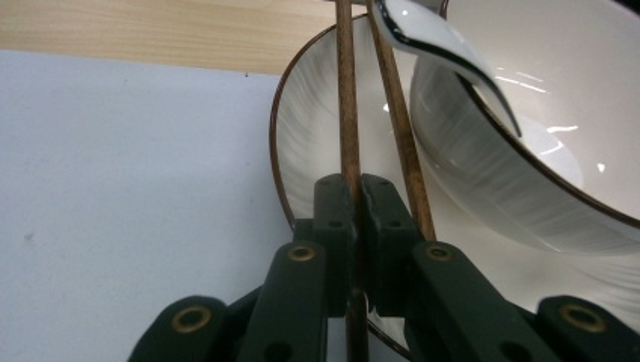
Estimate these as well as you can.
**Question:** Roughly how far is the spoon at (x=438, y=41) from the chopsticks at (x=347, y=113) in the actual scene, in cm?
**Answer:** The distance is about 5.0 centimeters.

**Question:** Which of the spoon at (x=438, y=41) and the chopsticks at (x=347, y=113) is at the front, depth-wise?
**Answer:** Looks like the spoon.

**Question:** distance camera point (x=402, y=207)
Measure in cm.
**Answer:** About 8.5 centimeters.

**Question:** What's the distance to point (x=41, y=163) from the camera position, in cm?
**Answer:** 12.8 centimeters.

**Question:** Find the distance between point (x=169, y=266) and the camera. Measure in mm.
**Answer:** Roughly 121 millimeters from the viewpoint.

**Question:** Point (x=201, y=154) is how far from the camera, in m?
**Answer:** Approximately 0.144 meters.

